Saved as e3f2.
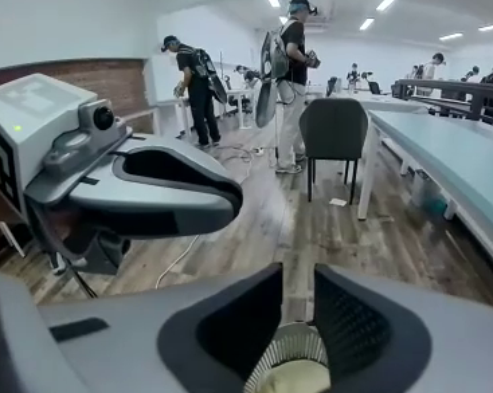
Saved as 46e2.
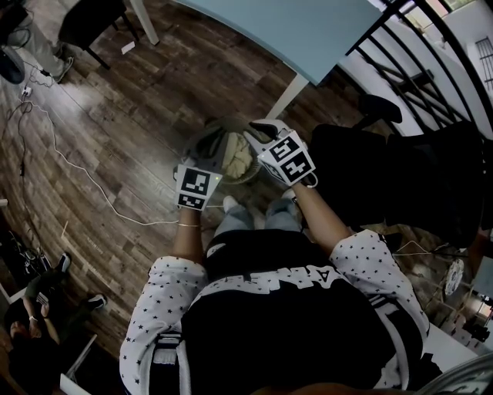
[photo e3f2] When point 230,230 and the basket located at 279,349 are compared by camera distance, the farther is point 230,230.
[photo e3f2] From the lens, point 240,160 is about 101.9 inches away.
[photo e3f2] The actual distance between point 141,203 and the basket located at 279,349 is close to 27.6 inches.
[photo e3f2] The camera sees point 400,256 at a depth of 37.8 inches.
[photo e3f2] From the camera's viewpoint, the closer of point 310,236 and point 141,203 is point 141,203.
